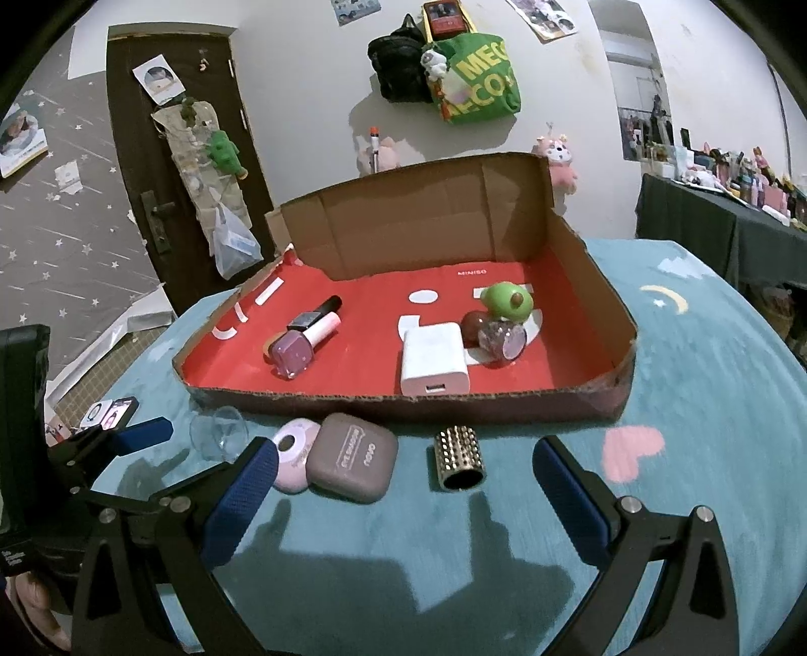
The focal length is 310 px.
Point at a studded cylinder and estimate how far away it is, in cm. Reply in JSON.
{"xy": [458, 458], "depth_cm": 14.9}
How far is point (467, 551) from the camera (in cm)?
12.7
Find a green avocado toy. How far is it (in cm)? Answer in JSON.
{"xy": [505, 299], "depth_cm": 23.5}
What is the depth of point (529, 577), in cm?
10.8
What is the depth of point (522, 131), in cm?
97.1
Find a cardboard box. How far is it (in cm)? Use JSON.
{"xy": [452, 215], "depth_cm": 35.0}
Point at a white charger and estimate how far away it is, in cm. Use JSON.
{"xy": [433, 365], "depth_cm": 20.6}
